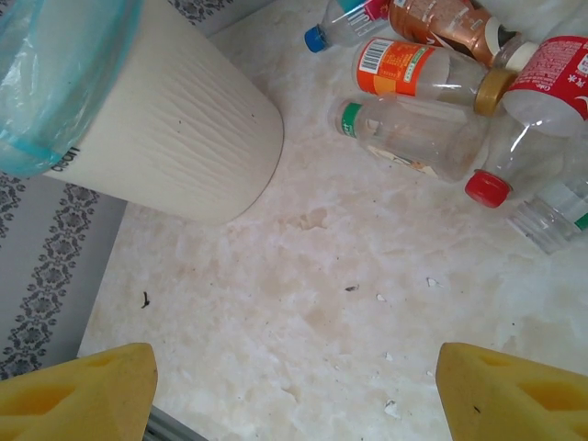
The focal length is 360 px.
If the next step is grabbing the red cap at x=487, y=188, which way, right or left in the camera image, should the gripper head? right
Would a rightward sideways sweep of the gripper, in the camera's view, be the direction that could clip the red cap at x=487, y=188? yes
